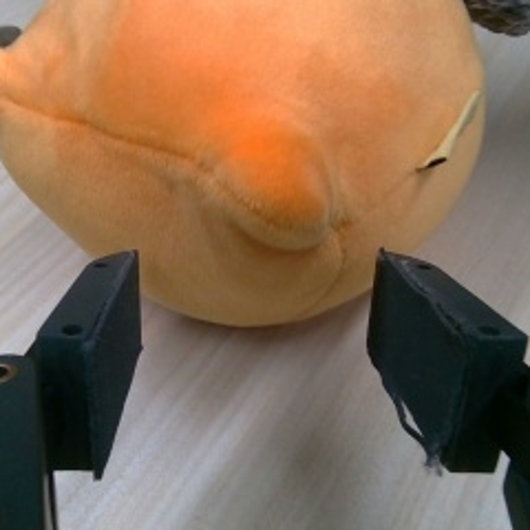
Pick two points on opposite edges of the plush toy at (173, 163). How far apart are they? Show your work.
Real size: about 11.1 cm
Edges: (5, 163), (473, 163)
Size in the image = 473 - 5 = 468 px
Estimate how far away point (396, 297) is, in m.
0.088
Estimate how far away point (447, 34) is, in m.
0.118
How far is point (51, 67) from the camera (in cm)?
9.9
